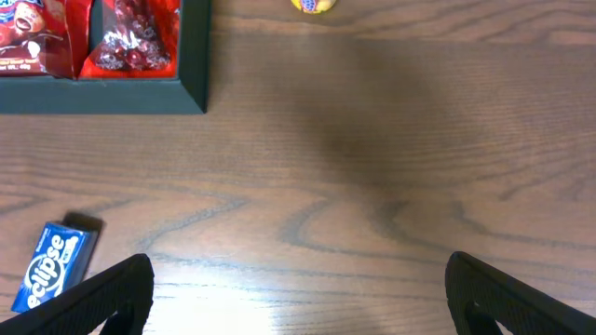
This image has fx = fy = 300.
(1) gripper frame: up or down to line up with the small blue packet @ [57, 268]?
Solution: down
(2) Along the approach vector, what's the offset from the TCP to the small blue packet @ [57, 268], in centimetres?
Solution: roughly 12.4 cm
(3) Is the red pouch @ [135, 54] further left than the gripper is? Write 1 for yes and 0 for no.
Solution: 1
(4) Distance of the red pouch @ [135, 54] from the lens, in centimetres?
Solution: roughly 27.6 cm
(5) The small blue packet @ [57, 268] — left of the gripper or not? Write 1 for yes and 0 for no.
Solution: 1
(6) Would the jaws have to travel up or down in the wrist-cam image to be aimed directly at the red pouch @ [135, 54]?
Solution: up
